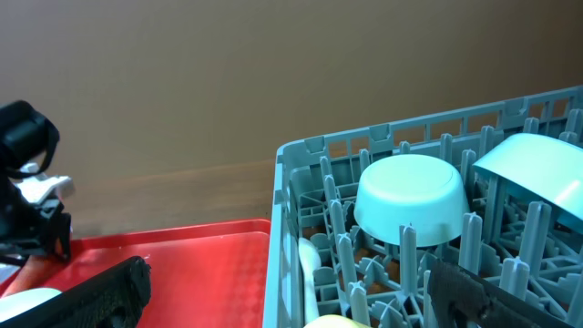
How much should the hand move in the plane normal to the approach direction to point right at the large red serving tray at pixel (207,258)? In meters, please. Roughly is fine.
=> left: 0.11, then down: 0.21
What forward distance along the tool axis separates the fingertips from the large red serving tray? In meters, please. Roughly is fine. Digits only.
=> 0.23
